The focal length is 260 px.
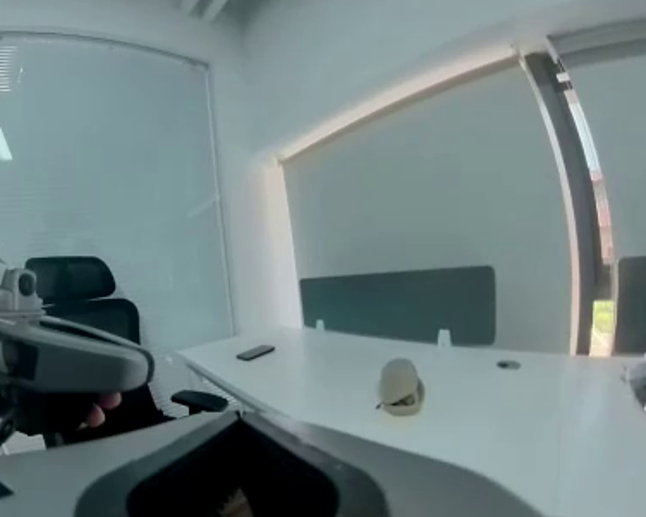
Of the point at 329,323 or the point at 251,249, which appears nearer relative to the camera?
the point at 329,323

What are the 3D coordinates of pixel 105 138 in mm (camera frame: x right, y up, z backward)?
(-940, 590, -856)

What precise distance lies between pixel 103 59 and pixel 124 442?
5.589 ft

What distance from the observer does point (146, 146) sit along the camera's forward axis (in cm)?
101.1

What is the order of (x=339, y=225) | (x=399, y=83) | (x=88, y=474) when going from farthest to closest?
(x=339, y=225), (x=399, y=83), (x=88, y=474)

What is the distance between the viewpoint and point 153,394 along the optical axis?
87.0 cm

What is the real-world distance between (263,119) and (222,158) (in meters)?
0.418

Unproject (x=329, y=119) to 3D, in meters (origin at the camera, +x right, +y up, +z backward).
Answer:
(0.056, 0.682, -1.237)

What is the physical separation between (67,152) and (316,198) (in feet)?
4.071

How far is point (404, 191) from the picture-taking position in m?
1.134

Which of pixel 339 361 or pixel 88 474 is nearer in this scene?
pixel 88 474

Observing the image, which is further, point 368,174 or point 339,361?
point 368,174

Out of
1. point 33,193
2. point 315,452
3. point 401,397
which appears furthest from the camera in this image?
point 33,193

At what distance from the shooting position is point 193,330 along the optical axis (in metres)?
1.074

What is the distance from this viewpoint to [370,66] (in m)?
1.070

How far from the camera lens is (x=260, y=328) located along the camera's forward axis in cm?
133.6

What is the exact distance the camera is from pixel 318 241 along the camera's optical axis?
4.657ft

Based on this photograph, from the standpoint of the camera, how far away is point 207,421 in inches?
3.33

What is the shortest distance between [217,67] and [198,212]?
3.397 feet

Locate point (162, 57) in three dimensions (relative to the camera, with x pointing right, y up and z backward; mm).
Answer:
(-831, 1214, -1114)

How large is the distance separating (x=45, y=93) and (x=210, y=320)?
54.38 inches

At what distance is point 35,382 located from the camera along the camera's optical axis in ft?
0.212

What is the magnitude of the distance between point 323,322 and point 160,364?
77.0 cm
